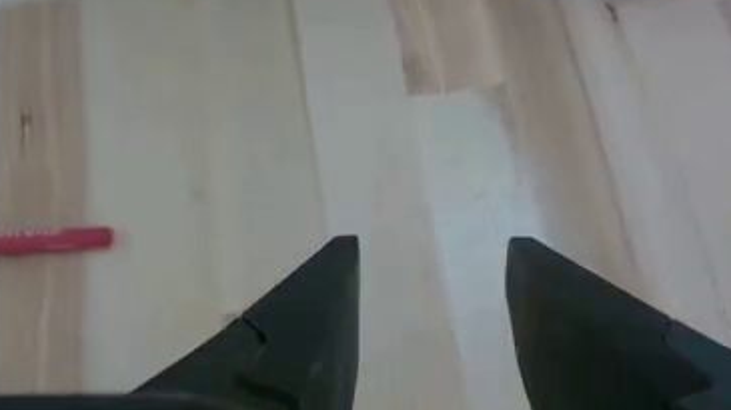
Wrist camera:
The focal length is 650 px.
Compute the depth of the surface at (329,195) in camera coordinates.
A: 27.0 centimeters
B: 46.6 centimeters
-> A
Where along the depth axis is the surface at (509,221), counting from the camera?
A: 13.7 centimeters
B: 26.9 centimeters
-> B
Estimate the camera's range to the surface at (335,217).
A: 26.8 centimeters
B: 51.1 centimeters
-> A
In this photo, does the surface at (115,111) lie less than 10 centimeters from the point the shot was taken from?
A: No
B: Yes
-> A
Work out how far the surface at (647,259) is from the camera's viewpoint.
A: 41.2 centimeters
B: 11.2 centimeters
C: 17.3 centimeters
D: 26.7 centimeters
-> D
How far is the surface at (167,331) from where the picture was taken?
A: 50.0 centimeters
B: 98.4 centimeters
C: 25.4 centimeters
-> C
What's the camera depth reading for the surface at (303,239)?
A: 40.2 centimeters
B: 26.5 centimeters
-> B
